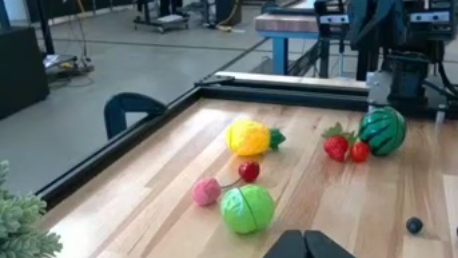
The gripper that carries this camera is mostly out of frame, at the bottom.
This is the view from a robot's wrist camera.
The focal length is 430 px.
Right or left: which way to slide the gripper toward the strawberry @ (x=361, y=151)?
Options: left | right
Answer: right
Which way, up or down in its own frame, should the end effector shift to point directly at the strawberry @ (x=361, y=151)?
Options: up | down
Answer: down
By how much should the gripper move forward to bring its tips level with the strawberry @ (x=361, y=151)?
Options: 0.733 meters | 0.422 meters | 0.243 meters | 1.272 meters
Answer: 0.422 meters
